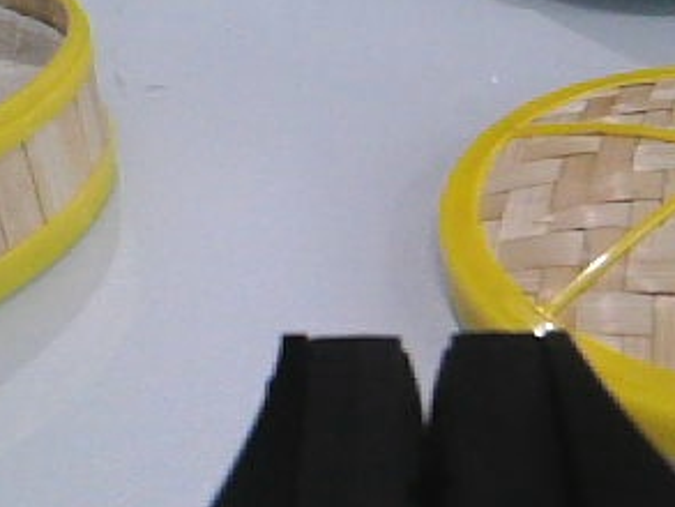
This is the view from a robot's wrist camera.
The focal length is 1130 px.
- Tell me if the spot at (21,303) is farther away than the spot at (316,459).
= yes
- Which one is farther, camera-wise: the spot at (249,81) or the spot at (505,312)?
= spot at (249,81)
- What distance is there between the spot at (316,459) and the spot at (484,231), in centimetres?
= 30.8
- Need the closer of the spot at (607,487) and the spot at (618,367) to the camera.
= spot at (607,487)
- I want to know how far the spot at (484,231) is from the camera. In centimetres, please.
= 39.9
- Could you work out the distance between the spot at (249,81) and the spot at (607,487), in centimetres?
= 47.9
